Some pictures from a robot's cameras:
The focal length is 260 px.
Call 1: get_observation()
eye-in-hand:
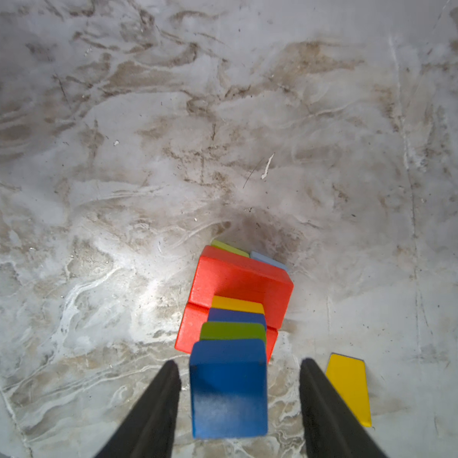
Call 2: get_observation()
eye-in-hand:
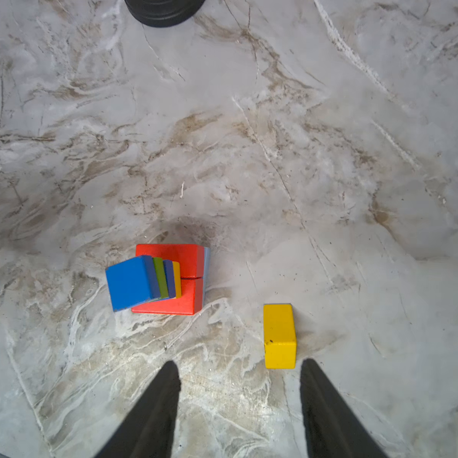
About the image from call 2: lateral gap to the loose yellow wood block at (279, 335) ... right by 3.9cm
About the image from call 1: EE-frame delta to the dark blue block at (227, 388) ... left by 0.3cm; down by 0.6cm; back by 0.1cm
